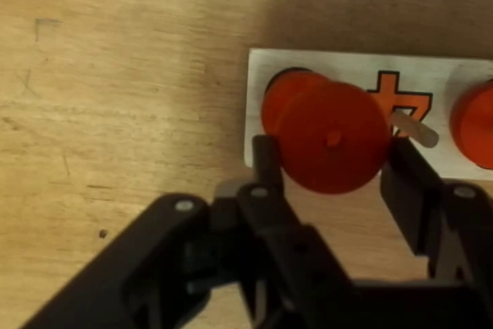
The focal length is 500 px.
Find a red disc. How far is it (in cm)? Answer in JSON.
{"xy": [332, 134], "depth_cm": 16.0}
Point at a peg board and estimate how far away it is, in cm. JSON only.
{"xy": [420, 75], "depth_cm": 22.8}
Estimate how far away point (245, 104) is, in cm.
23.3
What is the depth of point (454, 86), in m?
0.228
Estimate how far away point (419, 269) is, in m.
0.245
